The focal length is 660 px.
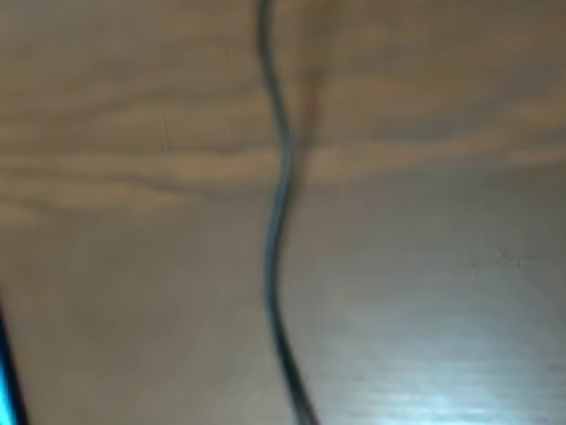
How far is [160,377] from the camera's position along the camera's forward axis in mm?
343

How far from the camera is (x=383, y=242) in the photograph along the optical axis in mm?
278

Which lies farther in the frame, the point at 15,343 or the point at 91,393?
the point at 15,343

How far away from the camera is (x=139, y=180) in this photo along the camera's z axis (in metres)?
0.336

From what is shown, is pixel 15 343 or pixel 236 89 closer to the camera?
pixel 236 89

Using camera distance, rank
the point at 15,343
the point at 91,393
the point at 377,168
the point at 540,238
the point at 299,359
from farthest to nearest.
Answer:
the point at 15,343, the point at 91,393, the point at 299,359, the point at 377,168, the point at 540,238

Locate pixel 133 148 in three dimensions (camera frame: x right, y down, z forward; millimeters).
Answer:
(-76, -33, 337)

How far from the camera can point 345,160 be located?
0.927 feet

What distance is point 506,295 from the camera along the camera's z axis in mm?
255

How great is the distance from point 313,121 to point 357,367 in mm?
110

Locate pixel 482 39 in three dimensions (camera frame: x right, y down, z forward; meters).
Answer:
(0.076, -0.066, 0.252)

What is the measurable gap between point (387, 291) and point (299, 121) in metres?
0.083

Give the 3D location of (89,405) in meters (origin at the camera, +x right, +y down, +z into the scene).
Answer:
(-0.111, 0.111, 0.370)

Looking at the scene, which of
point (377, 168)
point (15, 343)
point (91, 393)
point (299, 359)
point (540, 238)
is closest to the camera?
point (540, 238)

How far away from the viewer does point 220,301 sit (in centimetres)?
32.0

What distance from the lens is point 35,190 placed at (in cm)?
37.3

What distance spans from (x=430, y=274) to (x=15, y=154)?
0.248 m

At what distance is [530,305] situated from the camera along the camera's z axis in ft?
0.825

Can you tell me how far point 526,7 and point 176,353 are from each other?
0.745ft

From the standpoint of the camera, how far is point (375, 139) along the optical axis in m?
0.275

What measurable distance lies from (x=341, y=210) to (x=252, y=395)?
10.4cm

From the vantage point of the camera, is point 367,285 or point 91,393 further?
point 91,393

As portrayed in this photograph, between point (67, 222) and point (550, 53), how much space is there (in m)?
0.257
